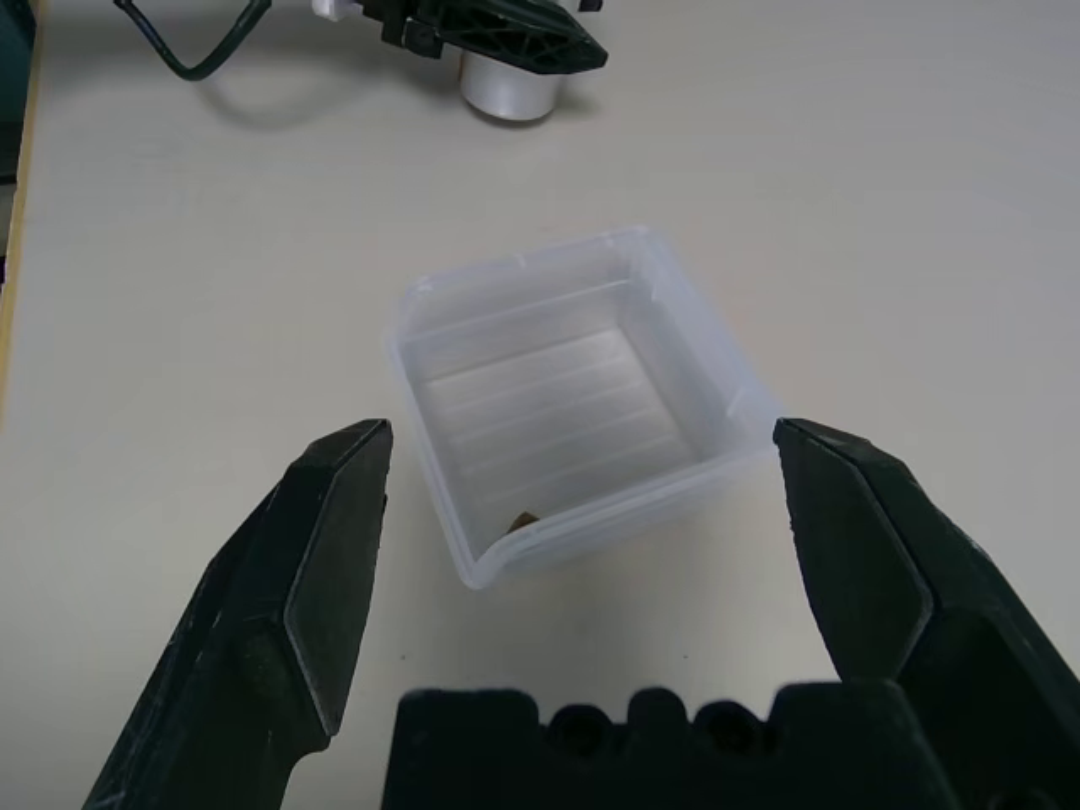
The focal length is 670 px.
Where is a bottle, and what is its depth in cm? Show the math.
Position in the image: (508, 88)
Edges: (460, 79), (554, 104)
Span in pixels = sqrt((554 - 460)^2 + (104 - 79)^2) = 97 px
Physical span: about 4.9 cm
Depth = focal length * physical span / span in pixels = 670 * 4.9 / 97 = 33.8 cm
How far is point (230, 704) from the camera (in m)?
0.071
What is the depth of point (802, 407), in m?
0.253
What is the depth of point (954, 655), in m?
0.076
